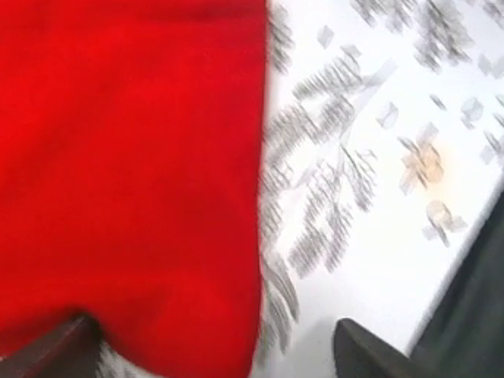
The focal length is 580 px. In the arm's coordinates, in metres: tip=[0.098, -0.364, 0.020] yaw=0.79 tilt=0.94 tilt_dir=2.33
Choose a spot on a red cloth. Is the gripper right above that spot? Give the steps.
Red cloth: at (12, 94)
Where the gripper would land: (211, 331)
Offset right in the picture ≈ -0.053 m
Offset up in the picture ≈ 0.061 m
Picture right, in the arm's axes = (cos(yaw), sin(yaw)) = (cos(0.79), sin(0.79)) = (0.704, 0.710)
Picture up, in the arm's axes = (-sin(yaw), cos(yaw)) = (-0.710, 0.704)
Move = offset right · picture right + offset up · picture up = -0.053 · (0.704, 0.710) + 0.061 · (-0.710, 0.704) = (-0.081, 0.005) m
Target = tip + move = (0.098, -0.364) + (-0.081, 0.005) = (0.017, -0.359) m
Distance to move = √((-0.081)² + 0.005²) = 0.081 m
Lined up (within 0.02 m)? 0.081 ≥ 0.02, so no
